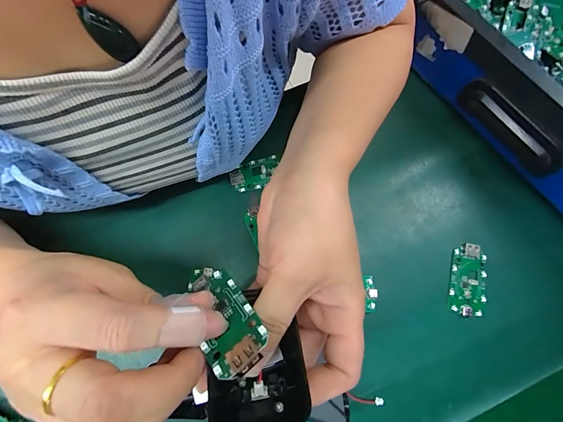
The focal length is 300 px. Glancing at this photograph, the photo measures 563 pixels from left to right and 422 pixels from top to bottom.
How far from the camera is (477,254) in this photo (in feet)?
0.903

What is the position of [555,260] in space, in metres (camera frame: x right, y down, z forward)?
(0.253, 0.046, 0.275)

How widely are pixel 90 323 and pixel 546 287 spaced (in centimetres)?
35.5

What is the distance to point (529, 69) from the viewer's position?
232mm

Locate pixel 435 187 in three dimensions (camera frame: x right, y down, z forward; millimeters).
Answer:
(152, -23, 294)

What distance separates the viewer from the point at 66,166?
193 mm

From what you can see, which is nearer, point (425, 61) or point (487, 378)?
point (487, 378)

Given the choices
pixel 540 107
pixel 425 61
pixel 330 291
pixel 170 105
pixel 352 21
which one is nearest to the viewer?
pixel 330 291

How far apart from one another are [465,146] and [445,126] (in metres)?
0.029

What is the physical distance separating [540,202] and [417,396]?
21.5 cm

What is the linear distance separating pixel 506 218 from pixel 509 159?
0.057 m

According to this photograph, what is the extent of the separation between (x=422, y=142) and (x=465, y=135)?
0.045 metres

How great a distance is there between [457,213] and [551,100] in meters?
0.111

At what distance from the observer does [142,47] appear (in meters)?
0.156

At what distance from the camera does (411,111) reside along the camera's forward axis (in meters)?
0.308

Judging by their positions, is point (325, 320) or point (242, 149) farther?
point (242, 149)

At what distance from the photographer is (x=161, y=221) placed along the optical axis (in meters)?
0.289

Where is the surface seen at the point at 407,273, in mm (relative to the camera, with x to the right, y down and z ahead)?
(117, 58, 278)

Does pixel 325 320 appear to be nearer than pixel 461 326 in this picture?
Yes

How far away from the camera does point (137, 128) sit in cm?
19.5

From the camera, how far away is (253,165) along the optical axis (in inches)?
11.75

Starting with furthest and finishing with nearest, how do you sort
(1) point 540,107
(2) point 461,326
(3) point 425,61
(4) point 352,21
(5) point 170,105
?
(3) point 425,61 → (2) point 461,326 → (1) point 540,107 → (4) point 352,21 → (5) point 170,105

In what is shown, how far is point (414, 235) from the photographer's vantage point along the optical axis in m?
0.286
